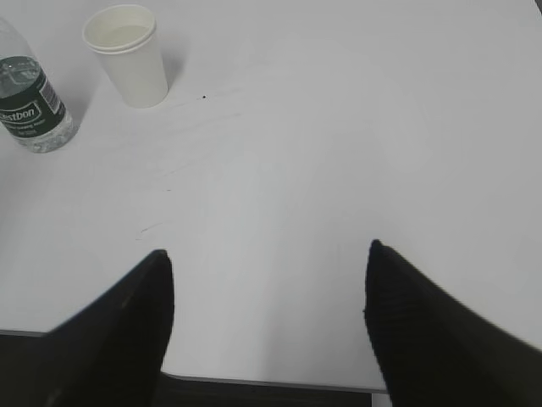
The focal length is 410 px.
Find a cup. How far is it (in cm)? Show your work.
Location: (129, 55)
Edge pixels: (106, 72), (157, 38)
Size in the image = sqrt((157 - 106)^2 + (72 - 38)^2) = 61 px
Physical size: about 6.3 cm
Distance from the camera = focal length * physical size / size in the image = 410 * 6.3 / 61 = 42.3 cm
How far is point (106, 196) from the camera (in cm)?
40.3
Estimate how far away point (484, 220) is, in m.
0.368
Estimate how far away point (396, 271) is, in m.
0.102
